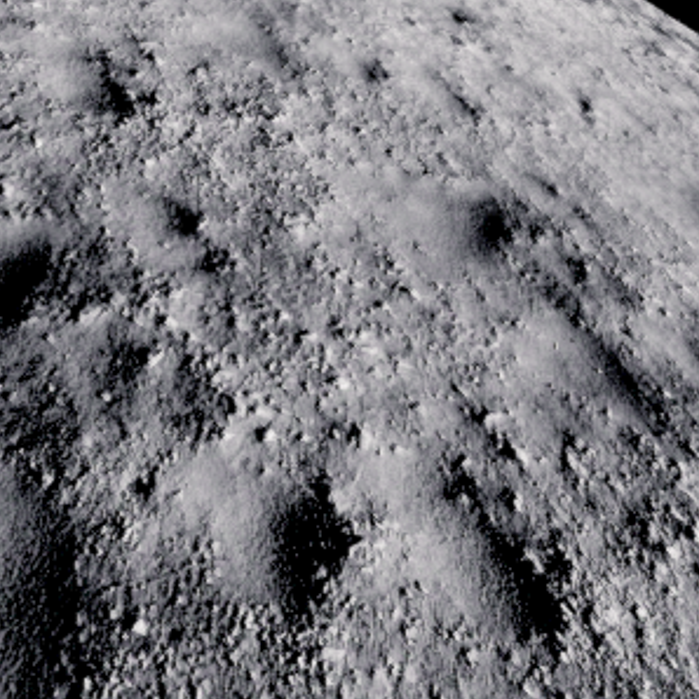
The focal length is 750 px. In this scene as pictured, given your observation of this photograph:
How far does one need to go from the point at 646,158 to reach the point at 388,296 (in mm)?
6260

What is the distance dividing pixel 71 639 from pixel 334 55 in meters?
6.56

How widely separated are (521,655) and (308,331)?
6.40ft

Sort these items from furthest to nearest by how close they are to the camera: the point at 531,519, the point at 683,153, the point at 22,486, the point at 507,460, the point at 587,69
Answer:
the point at 587,69 > the point at 683,153 > the point at 507,460 > the point at 531,519 > the point at 22,486

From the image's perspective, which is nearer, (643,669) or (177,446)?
(177,446)

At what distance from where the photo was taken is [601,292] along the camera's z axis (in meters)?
6.33

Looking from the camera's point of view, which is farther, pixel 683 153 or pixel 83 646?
pixel 683 153

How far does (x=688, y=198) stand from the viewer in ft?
30.8

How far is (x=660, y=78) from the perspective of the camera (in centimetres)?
1539

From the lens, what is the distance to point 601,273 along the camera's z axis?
6.59m

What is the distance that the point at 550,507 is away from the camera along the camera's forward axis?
4.10 m

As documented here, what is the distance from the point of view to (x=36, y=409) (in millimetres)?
3084

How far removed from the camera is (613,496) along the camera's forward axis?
4415mm

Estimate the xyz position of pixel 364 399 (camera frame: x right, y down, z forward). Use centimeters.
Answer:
(5, 28, 407)

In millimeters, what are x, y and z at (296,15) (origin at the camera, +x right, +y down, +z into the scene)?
(-611, -3436, 7997)

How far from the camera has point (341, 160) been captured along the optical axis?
616cm

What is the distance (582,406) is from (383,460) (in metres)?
1.70

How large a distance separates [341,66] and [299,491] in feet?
17.5

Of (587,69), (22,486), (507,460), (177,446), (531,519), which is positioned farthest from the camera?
(587,69)

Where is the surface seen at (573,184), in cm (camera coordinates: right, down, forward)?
(206, -157, 797)

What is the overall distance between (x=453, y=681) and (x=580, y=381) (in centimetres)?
260

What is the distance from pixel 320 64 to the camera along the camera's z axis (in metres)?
7.35
